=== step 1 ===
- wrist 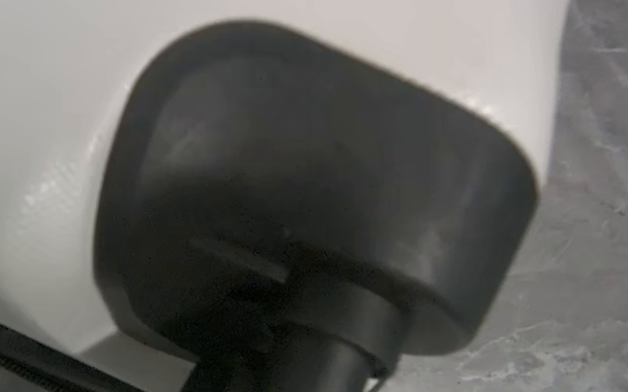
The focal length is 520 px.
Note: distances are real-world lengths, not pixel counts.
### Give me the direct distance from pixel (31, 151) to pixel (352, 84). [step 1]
~5.5 centimetres.

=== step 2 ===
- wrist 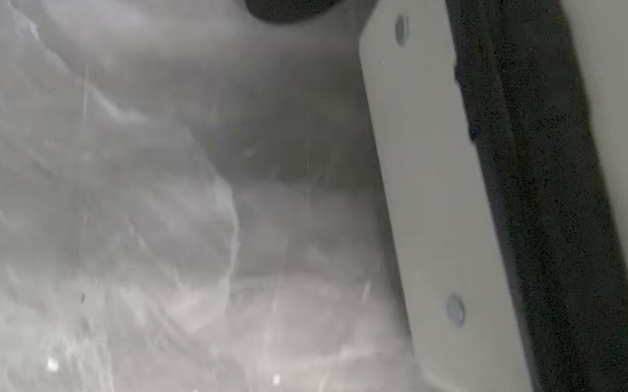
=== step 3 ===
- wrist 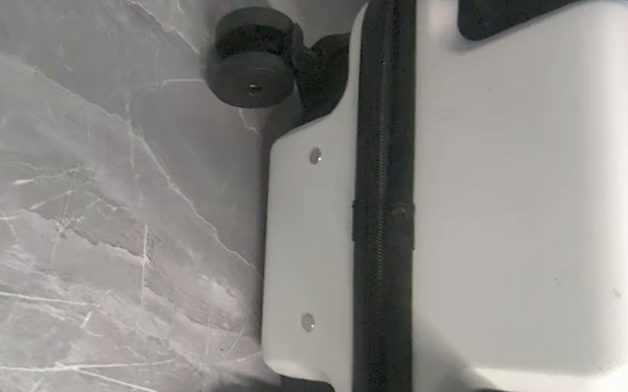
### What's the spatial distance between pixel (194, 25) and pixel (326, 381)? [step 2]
~18.6 centimetres.

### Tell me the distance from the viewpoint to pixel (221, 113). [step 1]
~8.1 centimetres.

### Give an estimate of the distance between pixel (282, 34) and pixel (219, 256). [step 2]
~11.7 centimetres.

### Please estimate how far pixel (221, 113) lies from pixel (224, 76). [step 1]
~0.6 centimetres.

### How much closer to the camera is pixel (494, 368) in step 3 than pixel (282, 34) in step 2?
4.9 centimetres.

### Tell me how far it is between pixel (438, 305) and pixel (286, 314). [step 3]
~11.9 centimetres.

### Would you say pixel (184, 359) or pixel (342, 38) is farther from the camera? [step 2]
Pixel (342, 38).

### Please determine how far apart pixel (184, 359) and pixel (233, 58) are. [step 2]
~14.9 centimetres.

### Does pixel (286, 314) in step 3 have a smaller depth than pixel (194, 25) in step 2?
No.

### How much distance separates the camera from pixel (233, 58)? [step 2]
~28.1 centimetres.

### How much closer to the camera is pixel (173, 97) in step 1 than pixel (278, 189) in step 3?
29.5 centimetres.

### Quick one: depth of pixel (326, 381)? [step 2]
~24.7 centimetres.

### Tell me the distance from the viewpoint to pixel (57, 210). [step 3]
~29.2 centimetres.

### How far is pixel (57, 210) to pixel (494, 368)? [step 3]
~24.5 centimetres.

